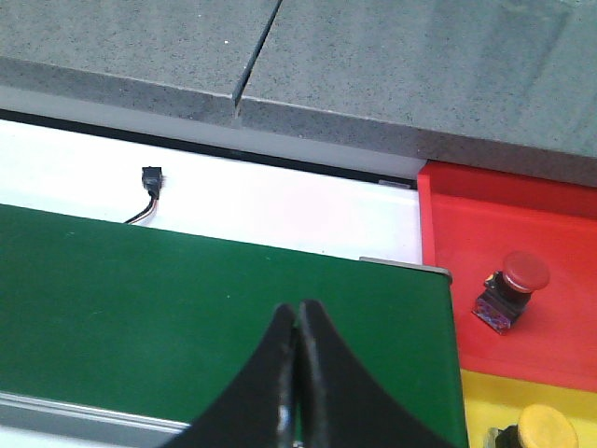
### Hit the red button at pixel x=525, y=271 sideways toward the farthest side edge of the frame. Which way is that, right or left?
left

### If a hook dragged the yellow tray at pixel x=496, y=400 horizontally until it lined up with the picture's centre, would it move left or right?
left

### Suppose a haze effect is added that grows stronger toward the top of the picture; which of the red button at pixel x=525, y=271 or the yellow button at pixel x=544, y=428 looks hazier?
the red button

